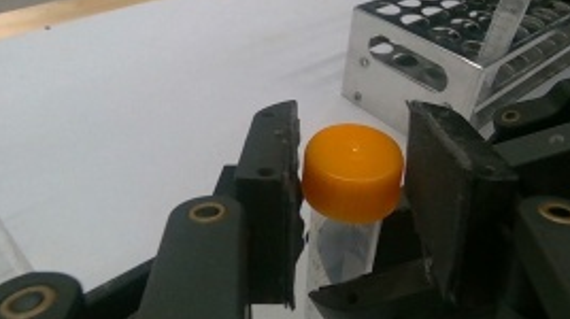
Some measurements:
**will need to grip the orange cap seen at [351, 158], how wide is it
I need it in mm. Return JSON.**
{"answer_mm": 19}

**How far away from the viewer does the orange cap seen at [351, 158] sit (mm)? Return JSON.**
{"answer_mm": 92}

